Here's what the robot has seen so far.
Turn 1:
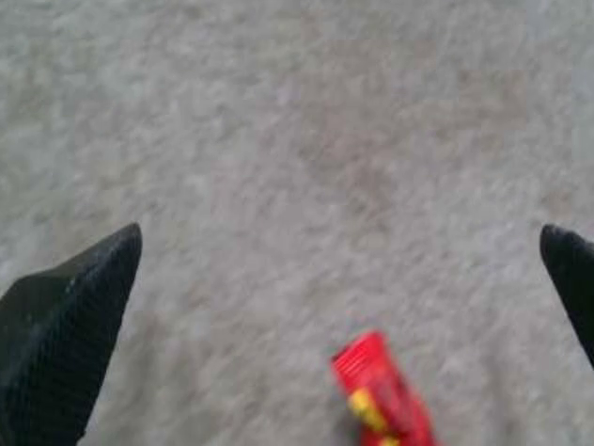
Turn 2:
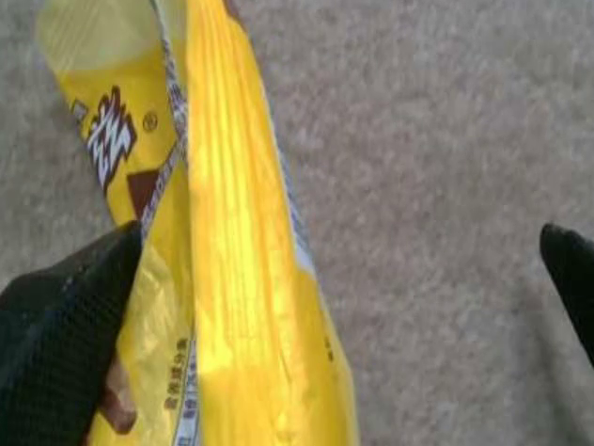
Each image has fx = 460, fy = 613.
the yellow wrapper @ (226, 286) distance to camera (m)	0.08
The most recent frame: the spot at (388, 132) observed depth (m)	0.16
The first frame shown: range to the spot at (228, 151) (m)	0.19
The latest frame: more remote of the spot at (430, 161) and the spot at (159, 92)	spot at (430, 161)
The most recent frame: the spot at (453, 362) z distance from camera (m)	0.12
